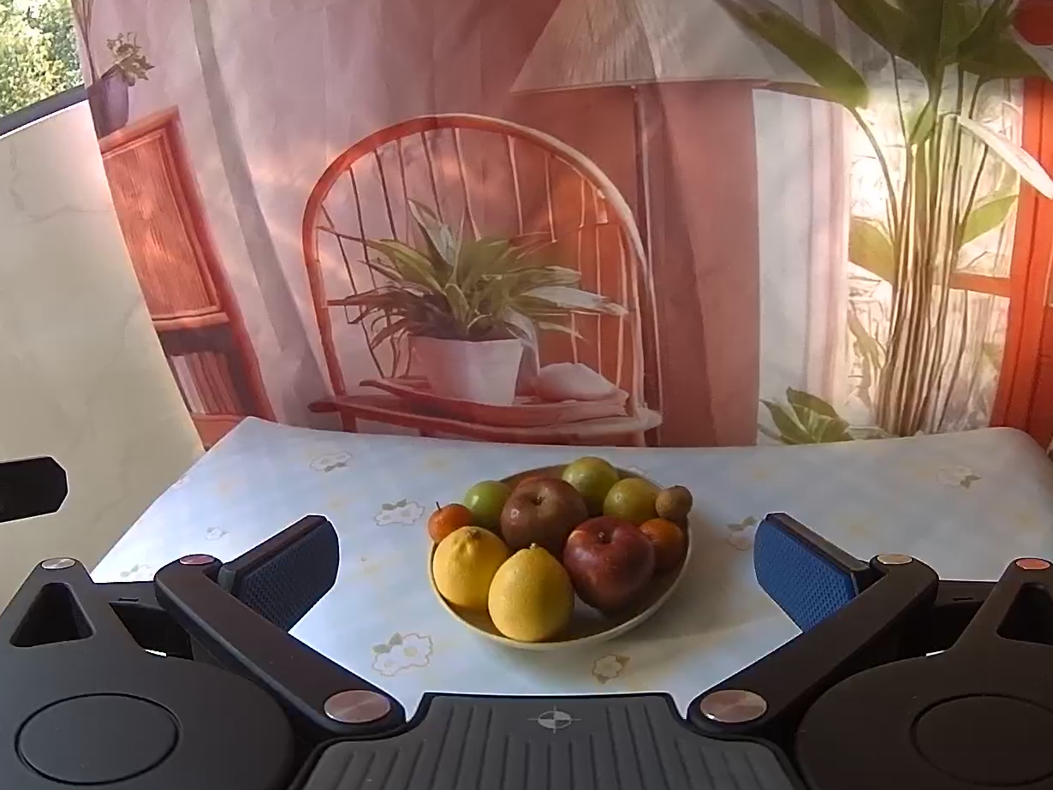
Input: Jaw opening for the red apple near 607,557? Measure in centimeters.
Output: 5.9 centimeters
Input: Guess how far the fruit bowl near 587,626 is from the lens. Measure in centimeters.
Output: 40.4 centimeters
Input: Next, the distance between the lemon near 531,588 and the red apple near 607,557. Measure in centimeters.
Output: 5.3 centimeters
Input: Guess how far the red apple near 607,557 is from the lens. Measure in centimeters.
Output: 39.8 centimeters
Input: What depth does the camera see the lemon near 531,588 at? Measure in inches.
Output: 15.1 inches
